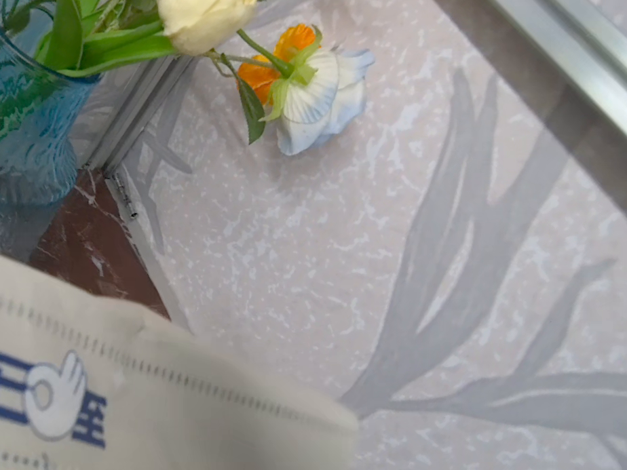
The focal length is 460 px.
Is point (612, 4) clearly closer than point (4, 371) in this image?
No

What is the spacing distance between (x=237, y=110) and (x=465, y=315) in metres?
0.274

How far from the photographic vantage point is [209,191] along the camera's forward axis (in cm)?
49.9

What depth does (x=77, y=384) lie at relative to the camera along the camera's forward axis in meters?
0.079

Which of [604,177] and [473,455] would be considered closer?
[604,177]

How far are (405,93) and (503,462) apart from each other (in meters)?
0.276

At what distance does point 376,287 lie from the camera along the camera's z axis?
430 mm

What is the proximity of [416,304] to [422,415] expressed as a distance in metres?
0.087

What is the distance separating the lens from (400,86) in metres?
0.419

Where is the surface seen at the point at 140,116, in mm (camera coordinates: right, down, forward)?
(-207, -134, 525)

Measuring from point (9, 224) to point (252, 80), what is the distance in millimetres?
221

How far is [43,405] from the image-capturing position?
0.240 feet

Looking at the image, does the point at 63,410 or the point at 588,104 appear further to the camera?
the point at 588,104

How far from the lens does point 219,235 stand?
1.626 ft

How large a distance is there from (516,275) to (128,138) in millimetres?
418

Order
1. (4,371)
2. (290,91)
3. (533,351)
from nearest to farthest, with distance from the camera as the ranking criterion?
(4,371)
(290,91)
(533,351)

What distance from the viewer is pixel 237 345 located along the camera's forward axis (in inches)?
19.26

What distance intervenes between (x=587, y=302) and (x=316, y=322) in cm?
19.4

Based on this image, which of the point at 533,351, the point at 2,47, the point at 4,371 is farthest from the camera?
the point at 533,351

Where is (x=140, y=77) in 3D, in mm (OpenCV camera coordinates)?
(-196, -168, 498)

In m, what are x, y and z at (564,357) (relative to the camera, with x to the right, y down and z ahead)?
(0.163, 0.081, 0.378)

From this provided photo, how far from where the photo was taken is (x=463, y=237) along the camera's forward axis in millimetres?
402

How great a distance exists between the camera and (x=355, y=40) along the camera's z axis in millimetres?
432
